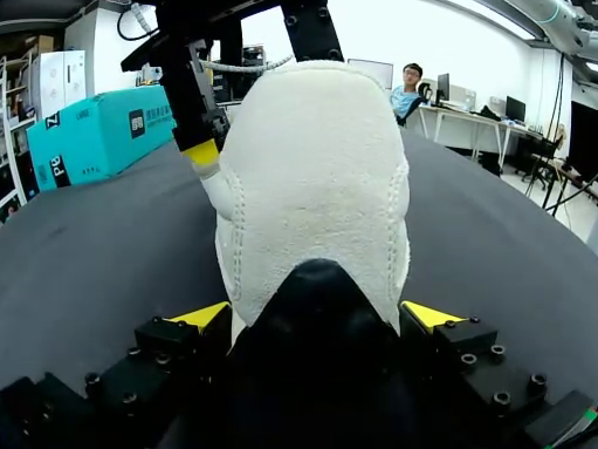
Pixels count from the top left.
1. How far away does the point at column 155, row 297 sit from the point where this was shot? A rough figure will do.
About 0.14m
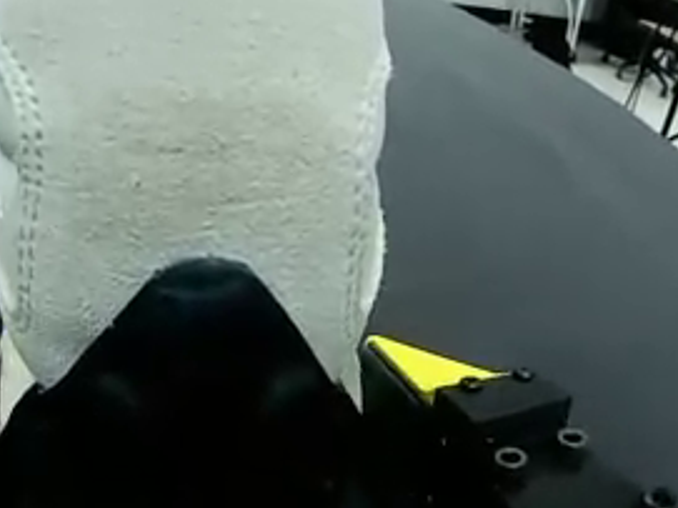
2. How far away does the point at column 559, row 28 sit from the point where this was shot? A rough figure will do.
About 3.70m
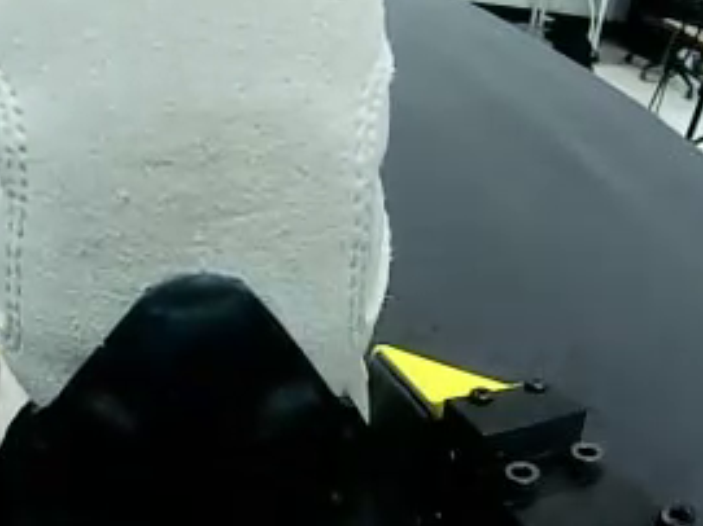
3. How far away does the point at column 507, row 16 sit from the point where this was shot? A rough figure will do.
About 3.77m
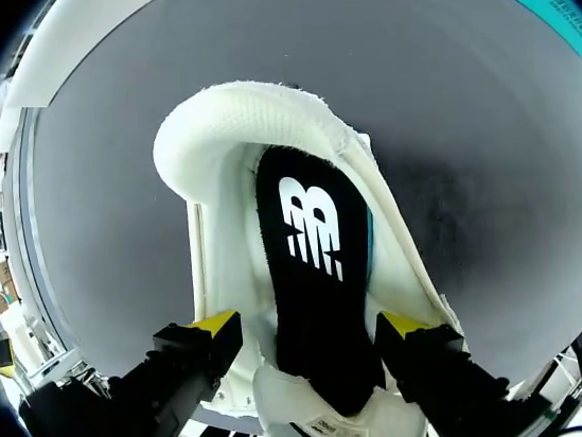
4. How far away does the point at column 189, row 386 sit from the point where this was shot? A rough figure will do.
About 0.06m
